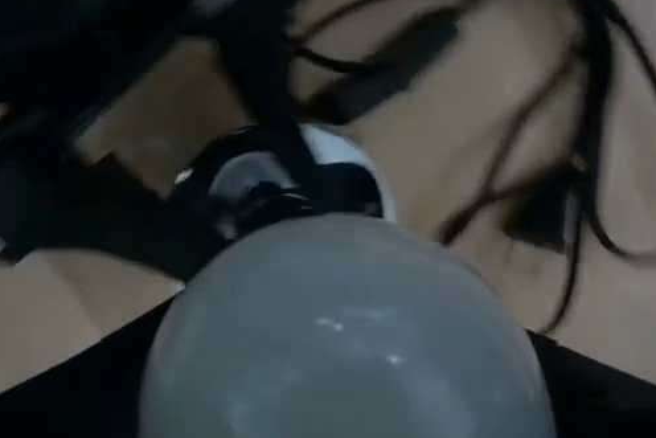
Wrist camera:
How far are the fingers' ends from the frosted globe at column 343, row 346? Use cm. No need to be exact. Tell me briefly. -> Around 5 cm, I'd say.
